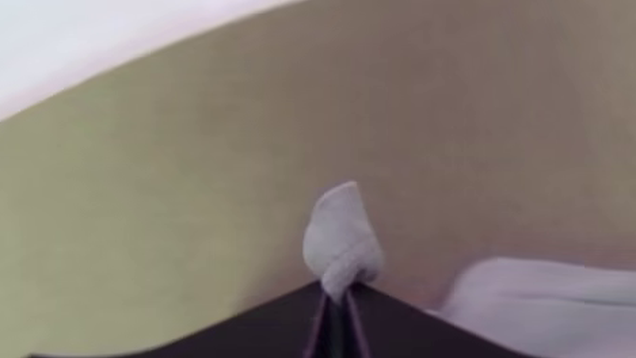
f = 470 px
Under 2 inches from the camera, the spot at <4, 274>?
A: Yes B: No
B
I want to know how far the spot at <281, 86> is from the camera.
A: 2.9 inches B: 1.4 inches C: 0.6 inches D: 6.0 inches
D
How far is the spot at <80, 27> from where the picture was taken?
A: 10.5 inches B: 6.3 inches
B
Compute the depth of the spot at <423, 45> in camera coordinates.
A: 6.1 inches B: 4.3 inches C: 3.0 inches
A
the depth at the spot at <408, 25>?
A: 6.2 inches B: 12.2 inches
A
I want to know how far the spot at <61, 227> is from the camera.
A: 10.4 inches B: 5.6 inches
B
